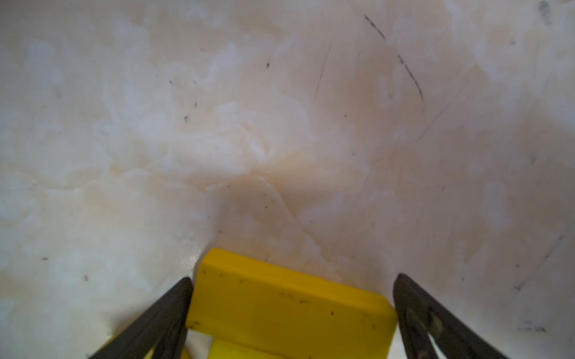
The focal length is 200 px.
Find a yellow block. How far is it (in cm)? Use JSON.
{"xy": [264, 307], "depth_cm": 8.6}
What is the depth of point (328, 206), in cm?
10.4
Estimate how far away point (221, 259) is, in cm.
9.2
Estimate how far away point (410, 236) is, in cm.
10.6
